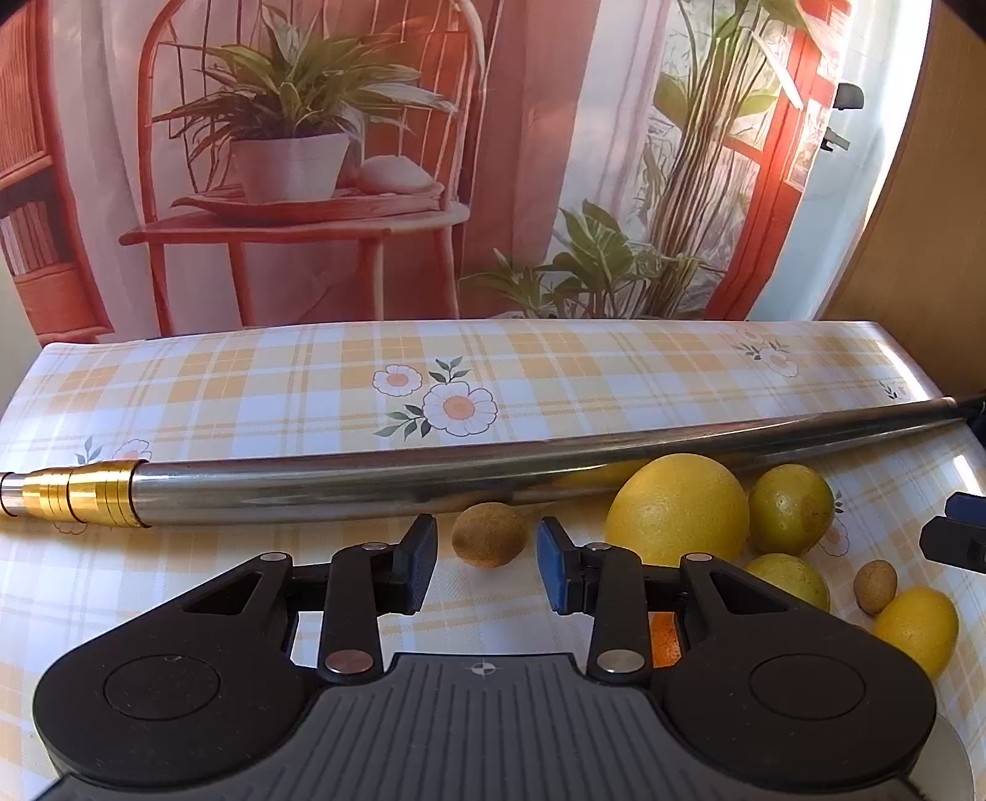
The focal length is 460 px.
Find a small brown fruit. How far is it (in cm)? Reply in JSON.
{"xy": [487, 532], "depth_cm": 16.8}
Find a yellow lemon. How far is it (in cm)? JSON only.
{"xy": [786, 571], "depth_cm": 14.0}
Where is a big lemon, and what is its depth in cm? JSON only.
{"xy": [683, 504], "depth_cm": 15.1}
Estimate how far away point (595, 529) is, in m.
0.195
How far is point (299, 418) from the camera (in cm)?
22.2
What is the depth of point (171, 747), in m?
0.035
